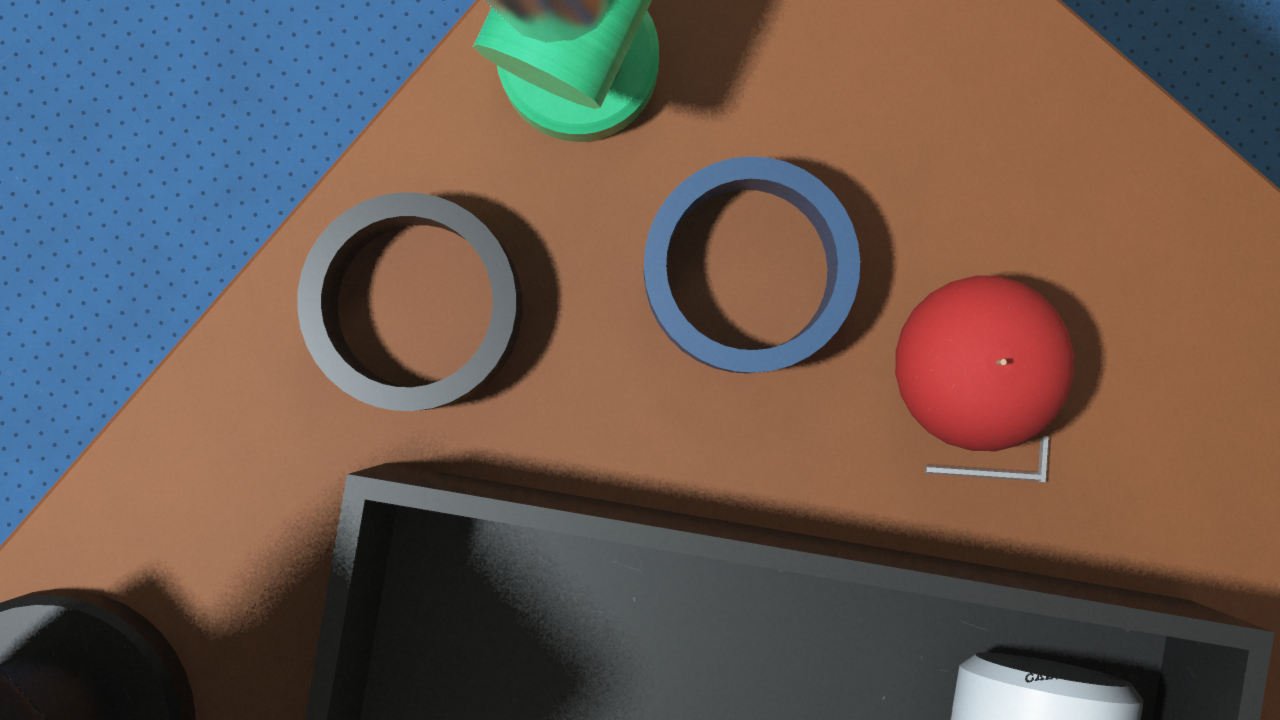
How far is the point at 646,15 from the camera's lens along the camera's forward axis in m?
0.872

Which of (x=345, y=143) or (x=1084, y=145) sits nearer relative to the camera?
(x=1084, y=145)

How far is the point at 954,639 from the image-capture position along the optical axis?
89.7 cm

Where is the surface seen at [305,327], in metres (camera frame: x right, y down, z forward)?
(-0.148, -0.014, 0.854)

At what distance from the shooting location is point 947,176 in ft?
2.964

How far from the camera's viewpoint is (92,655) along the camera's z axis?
865 millimetres

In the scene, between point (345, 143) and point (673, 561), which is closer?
point (673, 561)

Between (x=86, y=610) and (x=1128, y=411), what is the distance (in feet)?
1.593

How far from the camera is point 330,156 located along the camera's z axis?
1698mm

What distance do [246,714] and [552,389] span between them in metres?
0.208

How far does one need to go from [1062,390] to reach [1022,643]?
130 millimetres

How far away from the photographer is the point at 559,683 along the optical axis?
897 millimetres

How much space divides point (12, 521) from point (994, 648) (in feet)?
3.509

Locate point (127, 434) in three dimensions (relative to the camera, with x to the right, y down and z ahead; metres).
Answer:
(-0.239, 0.035, 0.902)

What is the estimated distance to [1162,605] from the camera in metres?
0.828

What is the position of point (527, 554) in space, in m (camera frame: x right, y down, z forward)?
(-0.052, 0.090, 0.898)

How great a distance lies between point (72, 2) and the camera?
1.700 metres

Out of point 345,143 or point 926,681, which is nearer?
point 926,681

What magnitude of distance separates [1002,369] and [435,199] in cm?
25.9

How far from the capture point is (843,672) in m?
0.897

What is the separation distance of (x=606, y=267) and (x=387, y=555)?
16.8 cm
